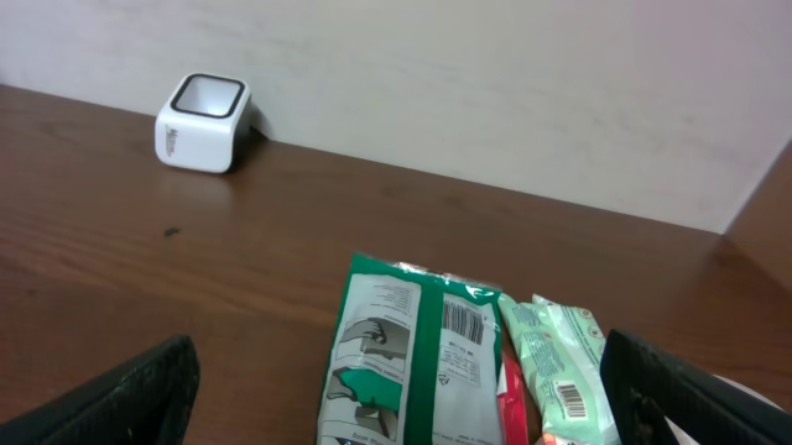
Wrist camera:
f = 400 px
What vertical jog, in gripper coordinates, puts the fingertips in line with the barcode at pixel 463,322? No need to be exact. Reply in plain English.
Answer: It's 140 mm down.
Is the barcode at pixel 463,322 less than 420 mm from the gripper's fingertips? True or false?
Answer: True.
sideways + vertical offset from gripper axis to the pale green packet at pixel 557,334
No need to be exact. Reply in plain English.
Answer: Shift 134 mm right and 150 mm down.
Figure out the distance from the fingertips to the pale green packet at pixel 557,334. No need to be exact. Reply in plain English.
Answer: I'd put it at 276 mm.
